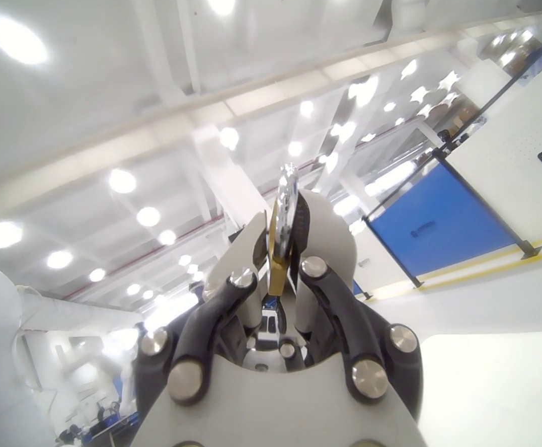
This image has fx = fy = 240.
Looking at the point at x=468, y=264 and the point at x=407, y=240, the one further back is the point at x=407, y=240.
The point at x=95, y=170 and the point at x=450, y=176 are 12 feet apart.
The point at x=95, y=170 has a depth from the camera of 9 feet.
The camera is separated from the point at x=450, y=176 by 7 feet.
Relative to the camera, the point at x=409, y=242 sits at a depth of 10 feet.
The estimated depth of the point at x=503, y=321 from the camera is 5 feet.
